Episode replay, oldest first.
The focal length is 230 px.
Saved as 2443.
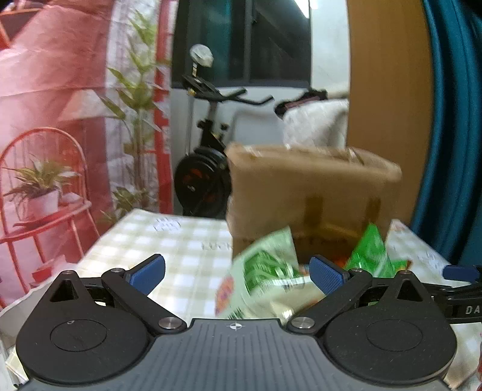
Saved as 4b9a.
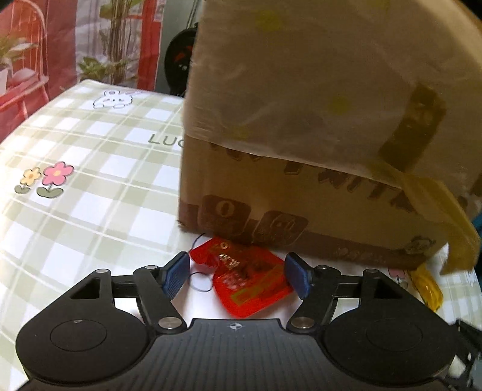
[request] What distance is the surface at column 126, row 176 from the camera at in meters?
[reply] 0.214 m
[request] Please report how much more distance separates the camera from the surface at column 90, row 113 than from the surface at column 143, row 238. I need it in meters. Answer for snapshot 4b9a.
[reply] 0.109 m
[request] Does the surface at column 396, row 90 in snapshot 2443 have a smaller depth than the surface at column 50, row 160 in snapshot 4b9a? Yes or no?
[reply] no
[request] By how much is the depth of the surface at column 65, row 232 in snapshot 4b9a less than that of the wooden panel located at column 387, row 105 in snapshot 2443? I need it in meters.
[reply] 0.425 m
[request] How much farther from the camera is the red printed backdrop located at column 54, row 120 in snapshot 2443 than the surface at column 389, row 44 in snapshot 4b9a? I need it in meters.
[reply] 0.506 m
